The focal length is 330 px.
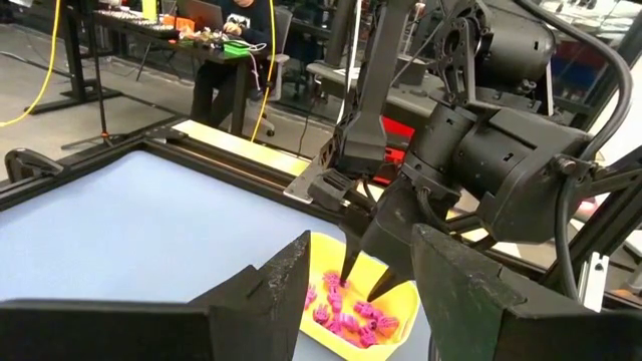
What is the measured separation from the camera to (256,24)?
228.3cm

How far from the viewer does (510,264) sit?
527 millimetres

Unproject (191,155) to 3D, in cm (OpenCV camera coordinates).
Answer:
(-24.1, -5.0, 58.6)

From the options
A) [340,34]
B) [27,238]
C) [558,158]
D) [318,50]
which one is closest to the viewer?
[558,158]

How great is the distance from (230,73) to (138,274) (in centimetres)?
215.9

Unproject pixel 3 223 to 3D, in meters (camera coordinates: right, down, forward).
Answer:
(-0.386, 0.048, 0.388)

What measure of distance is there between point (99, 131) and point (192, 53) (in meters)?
0.965

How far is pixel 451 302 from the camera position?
0.076 m

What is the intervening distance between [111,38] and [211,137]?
3781 millimetres

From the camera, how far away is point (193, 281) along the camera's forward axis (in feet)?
1.253

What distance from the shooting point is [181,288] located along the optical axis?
370mm

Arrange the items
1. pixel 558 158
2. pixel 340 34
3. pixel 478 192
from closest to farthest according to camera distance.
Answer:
pixel 558 158
pixel 478 192
pixel 340 34

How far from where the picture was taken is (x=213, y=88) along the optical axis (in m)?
2.361

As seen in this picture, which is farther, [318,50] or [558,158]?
[318,50]

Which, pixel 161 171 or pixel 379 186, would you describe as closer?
pixel 379 186

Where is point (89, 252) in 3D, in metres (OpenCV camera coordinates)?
(-0.278, 0.081, 0.382)

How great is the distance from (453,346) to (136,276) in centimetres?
38.9

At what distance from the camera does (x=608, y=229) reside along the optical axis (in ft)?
1.360

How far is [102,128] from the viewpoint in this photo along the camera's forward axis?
205.7 centimetres

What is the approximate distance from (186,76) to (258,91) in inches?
68.02

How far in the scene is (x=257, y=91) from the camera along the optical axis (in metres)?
2.284

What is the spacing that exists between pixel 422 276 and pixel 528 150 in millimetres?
146

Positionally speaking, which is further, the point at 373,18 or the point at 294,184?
the point at 294,184
